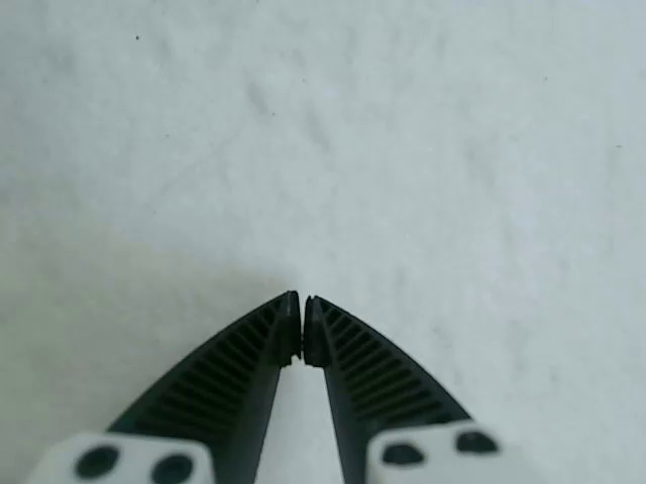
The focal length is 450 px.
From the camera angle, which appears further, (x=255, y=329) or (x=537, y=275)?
(x=537, y=275)

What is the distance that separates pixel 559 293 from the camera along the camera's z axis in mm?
135

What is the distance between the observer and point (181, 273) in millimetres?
125

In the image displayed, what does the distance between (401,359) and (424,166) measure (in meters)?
0.060

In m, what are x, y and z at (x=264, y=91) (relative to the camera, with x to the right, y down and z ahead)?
(-0.020, -0.043, 0.129)

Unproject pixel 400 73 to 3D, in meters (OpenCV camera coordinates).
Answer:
(0.019, -0.049, 0.133)

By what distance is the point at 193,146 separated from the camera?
0.127 meters

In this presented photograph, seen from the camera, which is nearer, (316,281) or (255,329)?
(255,329)

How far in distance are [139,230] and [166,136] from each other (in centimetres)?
2.7

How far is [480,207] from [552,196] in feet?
0.073

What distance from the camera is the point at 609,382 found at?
0.443ft

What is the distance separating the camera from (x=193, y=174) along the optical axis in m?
0.126

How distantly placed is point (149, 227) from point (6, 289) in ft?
0.132

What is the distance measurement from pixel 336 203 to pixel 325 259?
0.016 m

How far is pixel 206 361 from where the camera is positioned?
9.6 centimetres

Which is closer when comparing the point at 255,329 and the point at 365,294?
the point at 255,329

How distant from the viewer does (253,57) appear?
129 millimetres

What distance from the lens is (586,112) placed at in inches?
5.42

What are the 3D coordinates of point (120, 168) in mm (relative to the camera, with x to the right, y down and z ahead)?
(-58, -20, 125)

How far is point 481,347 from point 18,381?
0.416 feet

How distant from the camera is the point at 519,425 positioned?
13.2cm
